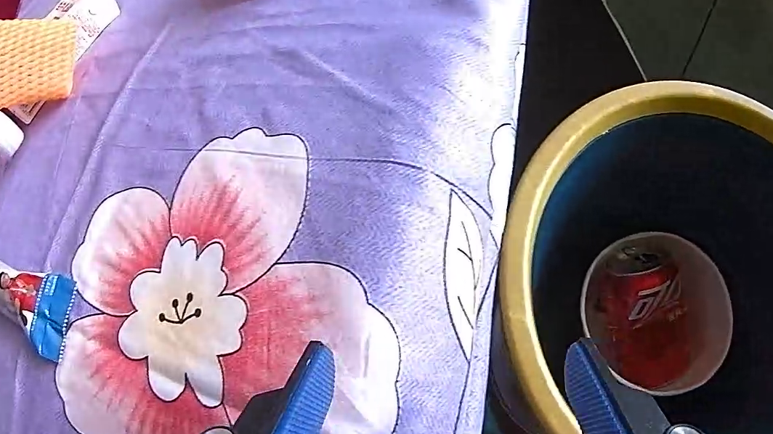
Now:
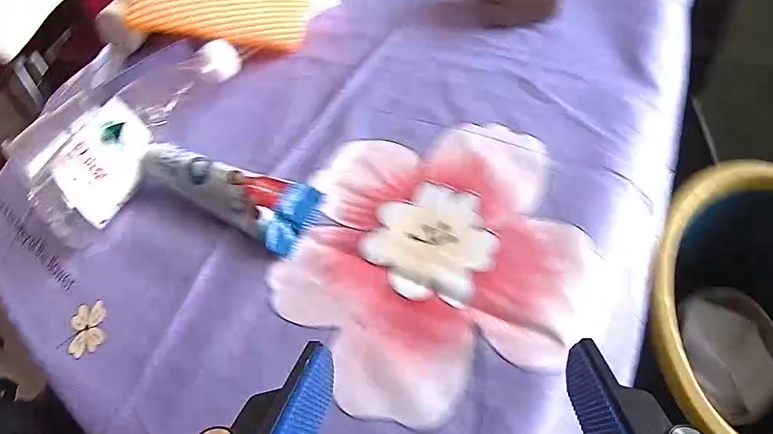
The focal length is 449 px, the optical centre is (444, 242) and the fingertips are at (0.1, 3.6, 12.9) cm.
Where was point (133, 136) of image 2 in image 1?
out of view
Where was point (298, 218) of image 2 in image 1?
[57, 315]
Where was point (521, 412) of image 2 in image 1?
out of view
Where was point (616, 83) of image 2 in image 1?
[418, 21]
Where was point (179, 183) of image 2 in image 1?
out of view
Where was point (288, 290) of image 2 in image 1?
[74, 399]
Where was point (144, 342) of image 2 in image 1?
out of view
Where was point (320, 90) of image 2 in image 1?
[88, 135]
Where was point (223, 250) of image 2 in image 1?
[25, 359]
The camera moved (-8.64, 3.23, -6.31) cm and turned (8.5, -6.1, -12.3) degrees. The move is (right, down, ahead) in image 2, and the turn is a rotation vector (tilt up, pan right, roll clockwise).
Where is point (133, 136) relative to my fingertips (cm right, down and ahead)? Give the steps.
Same point in image 1: out of view, so can't triangulate
Depth ≈ 22.7 cm
Right of the camera ≈ -19.6 cm
Down from the camera ≈ -6.7 cm
Offset = (right, down, depth) − fingertips = (-19.6, -6.7, 22.7) − (0.1, 3.6, 12.9) = (-19.7, -10.3, 9.8) cm
Between the fingers? no
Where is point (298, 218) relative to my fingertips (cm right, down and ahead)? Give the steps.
Same point in image 1: (57, 315)
Lens distortion: too large to triangulate
Depth ≈ 22.1 cm
Right of the camera ≈ -7.5 cm
Down from the camera ≈ -1.2 cm
Offset = (right, down, depth) − fingertips = (-7.5, -1.2, 22.1) − (0.1, 3.6, 12.9) = (-7.6, -4.8, 9.2) cm
Between the fingers? no
